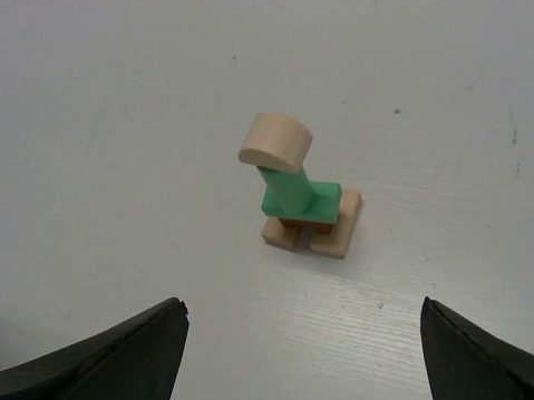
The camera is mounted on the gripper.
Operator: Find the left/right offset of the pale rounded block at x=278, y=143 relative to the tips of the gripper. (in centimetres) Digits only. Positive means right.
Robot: -2
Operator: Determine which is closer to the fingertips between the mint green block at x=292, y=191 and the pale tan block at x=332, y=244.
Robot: mint green block
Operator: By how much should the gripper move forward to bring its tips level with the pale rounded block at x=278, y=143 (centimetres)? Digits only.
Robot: 15
